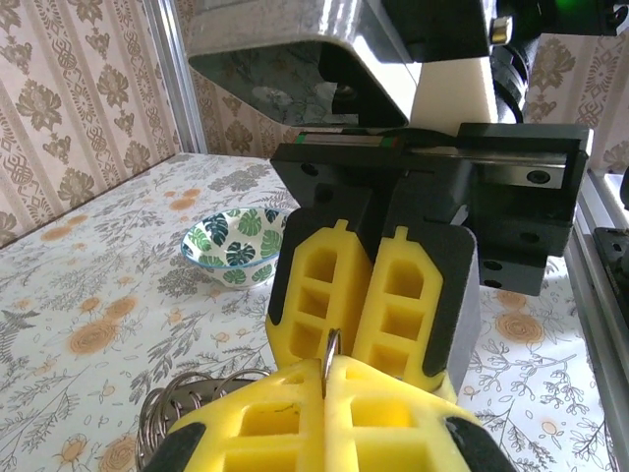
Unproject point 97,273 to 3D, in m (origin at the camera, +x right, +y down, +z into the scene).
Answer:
(-0.267, 0.045, 0.461)

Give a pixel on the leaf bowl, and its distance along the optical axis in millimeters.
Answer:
(231, 249), 454 millimeters

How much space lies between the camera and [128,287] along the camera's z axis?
433 millimetres

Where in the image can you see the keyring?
(331, 347)

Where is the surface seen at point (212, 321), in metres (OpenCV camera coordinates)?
(-0.104, 0.083, 0.377)

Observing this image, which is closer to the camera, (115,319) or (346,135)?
(346,135)

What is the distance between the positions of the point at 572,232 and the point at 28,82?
30.30 inches

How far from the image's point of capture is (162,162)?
785 mm

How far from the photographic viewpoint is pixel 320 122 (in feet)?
0.36

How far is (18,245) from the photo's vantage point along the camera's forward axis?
534 millimetres

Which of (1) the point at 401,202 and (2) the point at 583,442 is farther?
(2) the point at 583,442

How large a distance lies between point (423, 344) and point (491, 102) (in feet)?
0.23

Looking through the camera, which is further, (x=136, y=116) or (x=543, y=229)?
(x=136, y=116)

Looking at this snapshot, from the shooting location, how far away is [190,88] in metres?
0.80

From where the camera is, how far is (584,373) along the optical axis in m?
0.30

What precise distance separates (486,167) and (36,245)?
60.9 cm

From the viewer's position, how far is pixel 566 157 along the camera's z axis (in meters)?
0.10

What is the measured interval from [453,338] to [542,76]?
61.9 cm

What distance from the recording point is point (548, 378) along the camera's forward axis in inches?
11.64
